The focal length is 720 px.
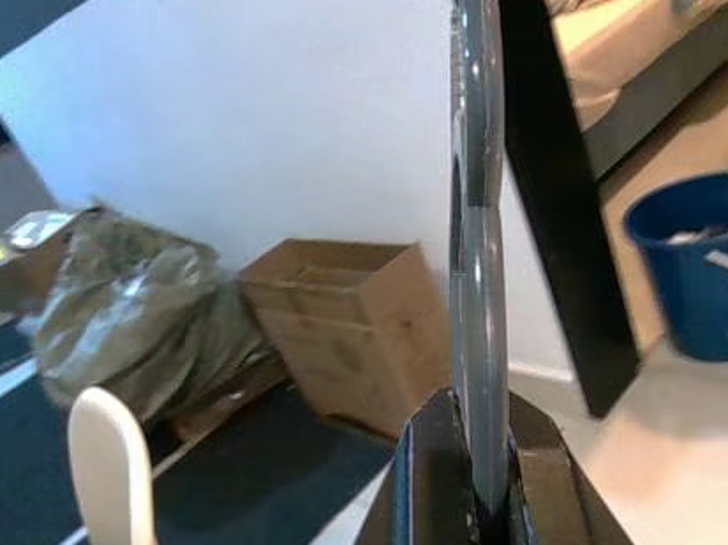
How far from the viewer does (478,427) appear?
7.9 cm

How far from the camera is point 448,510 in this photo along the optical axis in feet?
0.24

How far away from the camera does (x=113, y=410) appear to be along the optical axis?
0.44m

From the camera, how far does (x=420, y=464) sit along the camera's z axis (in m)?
0.08

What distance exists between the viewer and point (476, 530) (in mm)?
72

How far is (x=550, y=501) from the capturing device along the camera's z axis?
0.07 meters

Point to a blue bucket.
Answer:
(711, 261)

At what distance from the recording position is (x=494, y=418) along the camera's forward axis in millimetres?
78

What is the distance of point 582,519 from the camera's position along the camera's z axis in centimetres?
7.2
